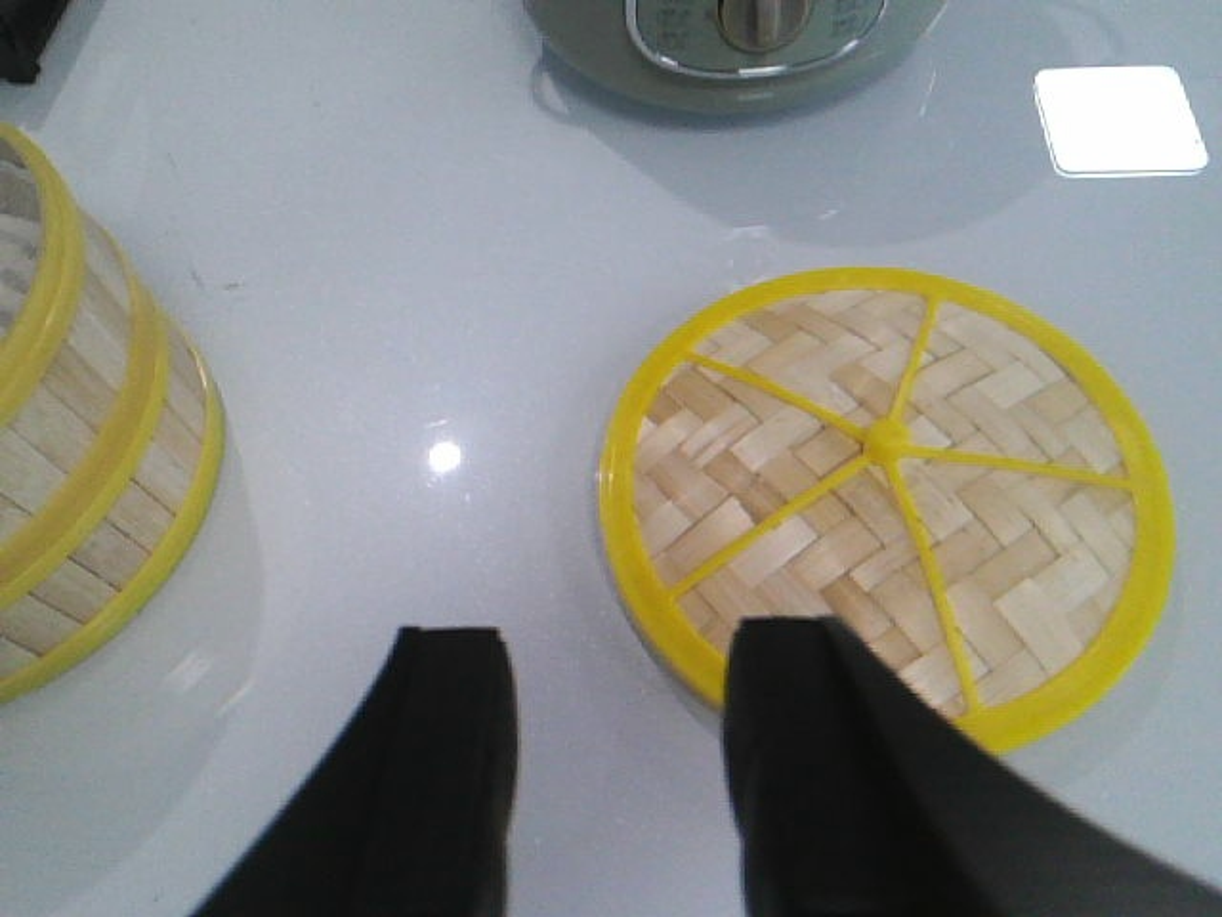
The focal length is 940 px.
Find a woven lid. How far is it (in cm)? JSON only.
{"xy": [884, 449], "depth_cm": 35.7}
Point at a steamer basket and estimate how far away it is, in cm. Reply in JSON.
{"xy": [107, 396], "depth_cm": 34.4}
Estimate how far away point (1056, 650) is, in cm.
33.5
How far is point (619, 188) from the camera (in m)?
0.492
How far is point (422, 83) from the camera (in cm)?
54.5
